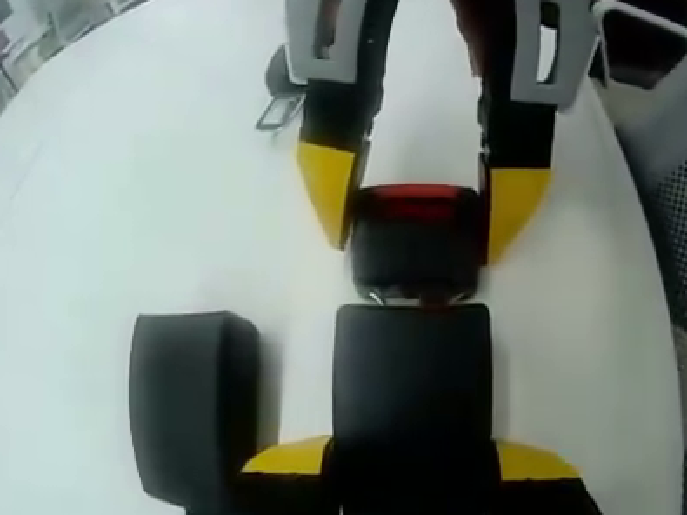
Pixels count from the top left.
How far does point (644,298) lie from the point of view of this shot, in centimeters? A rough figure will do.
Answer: 12 centimeters.
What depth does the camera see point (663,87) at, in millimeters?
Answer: 133 millimeters.
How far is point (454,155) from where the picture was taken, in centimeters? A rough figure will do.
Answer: 18 centimeters.
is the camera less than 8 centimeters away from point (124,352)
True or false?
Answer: False.
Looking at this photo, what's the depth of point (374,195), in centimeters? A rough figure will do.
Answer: 14 centimeters.
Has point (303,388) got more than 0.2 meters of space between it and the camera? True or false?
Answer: False.
